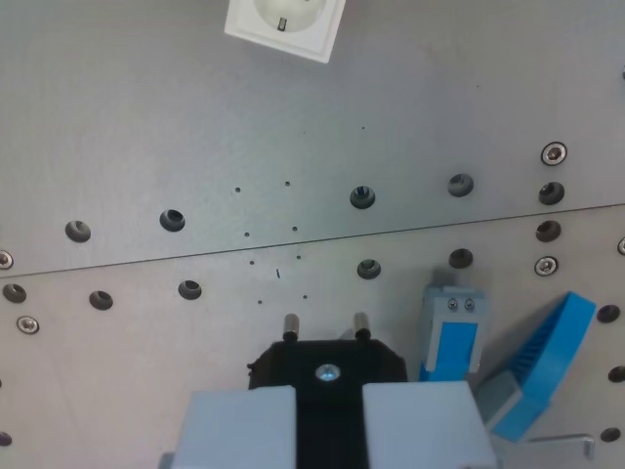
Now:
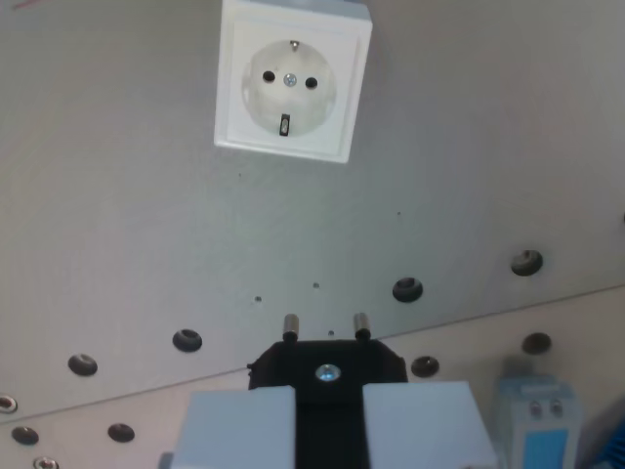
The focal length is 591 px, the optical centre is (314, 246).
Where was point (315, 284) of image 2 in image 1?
[287, 182]
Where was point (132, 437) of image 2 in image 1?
[110, 305]
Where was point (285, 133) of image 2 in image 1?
[282, 29]
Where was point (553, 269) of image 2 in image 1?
[480, 194]
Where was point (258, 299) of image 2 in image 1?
[237, 190]
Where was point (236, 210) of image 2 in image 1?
[230, 106]
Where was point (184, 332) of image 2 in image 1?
[170, 212]
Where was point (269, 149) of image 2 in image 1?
[267, 42]
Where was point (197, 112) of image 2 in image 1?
[210, 15]
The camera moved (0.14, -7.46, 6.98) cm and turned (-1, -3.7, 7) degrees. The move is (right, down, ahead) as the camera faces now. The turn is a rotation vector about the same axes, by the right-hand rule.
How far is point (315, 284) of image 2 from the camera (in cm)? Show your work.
Same point in image 1: (287, 182)
Lens distortion: small
Corrected for the turn = (287, 182) rotated by (1, 3.7, -7) degrees = (317, 173)
Parallax in y = 173 − 284 = -111 px
Pixels from centre = 173 − 246 = -73 px
Depth = (focal length × move down − pixels from centre × move ahead) / parallax = (591 × (-7.46) − (-73) × 6.98) / (-111) = (-4408.86 − (-509.54)) / (-111) = -3899.32 / (-111) = 35.1 cm
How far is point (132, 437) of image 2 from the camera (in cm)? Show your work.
Same point in image 1: (110, 305)
Lens distortion: small
Corrected for the turn = (110, 305) rotated by (1, 3.7, -7) degrees = (160, 315)
Parallax in y = 315 − 437 = -122 px
Pixels from centre = 315 − 246 = 69 px
Depth = (focal length × move down − pixels from centre × move ahead) / parallax = (591 × (-7.46) − 69 × 6.98) / (-122) = (-4408.86 − 481.62) / (-122) = -4890.48 / (-122) = 40.1 cm
